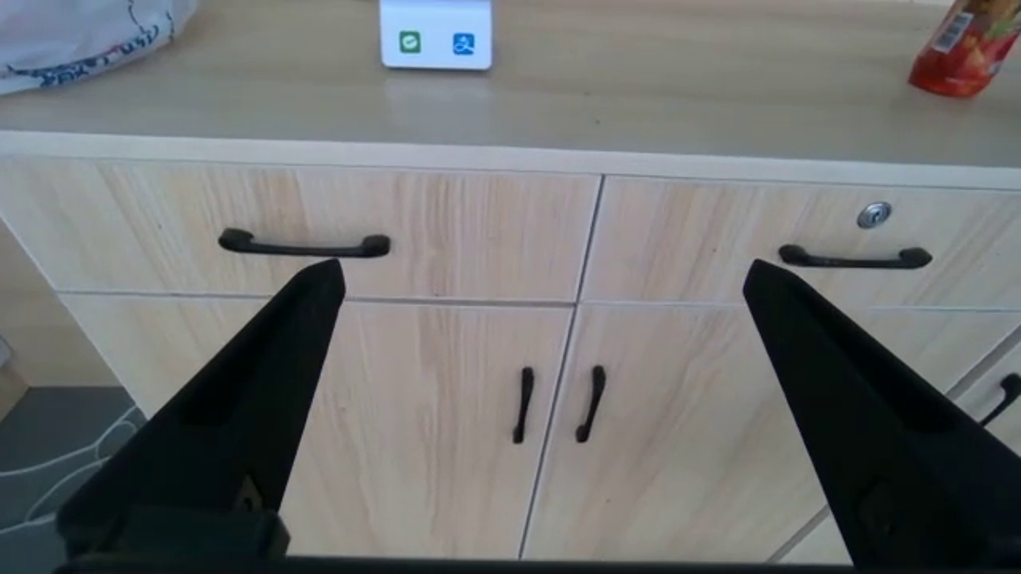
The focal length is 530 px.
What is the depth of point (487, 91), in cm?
44.1
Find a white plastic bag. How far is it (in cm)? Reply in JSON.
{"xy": [80, 39], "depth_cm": 40.4}
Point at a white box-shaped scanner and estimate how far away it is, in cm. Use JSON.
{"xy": [437, 32], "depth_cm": 44.4}
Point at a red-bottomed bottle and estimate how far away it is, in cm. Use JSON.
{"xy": [965, 58], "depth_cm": 48.7}
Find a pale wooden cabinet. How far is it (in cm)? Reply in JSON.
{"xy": [463, 208], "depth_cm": 40.6}
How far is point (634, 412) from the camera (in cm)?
60.1
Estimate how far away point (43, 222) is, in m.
0.403
